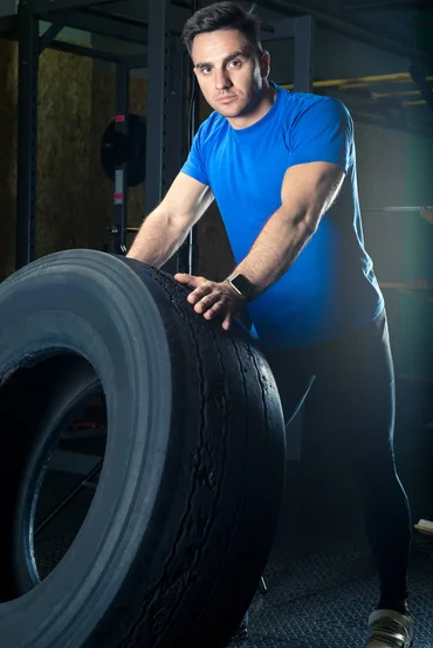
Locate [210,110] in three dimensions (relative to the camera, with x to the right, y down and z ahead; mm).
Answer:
(-45, -1499, 6295)

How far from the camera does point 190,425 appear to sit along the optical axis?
1265mm

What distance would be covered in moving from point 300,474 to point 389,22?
482cm

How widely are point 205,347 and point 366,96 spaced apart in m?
4.45

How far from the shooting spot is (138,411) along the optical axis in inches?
51.1

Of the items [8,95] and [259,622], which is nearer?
[259,622]

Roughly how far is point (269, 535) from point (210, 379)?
0.85ft

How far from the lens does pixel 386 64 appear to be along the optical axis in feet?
28.0

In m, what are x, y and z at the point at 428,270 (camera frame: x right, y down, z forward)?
(1.71, -0.43, 7.22)

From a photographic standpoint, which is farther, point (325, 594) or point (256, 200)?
point (325, 594)

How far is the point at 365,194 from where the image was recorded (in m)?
7.82

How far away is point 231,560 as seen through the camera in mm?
1290

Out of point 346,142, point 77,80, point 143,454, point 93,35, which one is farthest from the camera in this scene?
point 93,35

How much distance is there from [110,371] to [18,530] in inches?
24.2

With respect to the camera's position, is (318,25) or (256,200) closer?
(256,200)

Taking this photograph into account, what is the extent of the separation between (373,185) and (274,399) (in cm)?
678

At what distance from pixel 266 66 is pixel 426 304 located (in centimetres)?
545

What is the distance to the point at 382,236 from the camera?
7987mm

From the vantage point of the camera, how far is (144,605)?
1225 millimetres

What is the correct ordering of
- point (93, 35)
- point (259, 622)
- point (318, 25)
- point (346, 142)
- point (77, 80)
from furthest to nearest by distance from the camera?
point (93, 35)
point (77, 80)
point (318, 25)
point (259, 622)
point (346, 142)

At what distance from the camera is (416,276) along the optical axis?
731 centimetres

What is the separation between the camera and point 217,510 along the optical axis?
1.27m

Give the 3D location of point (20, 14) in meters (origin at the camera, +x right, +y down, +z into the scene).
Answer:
(-0.83, -1.31, 3.79)
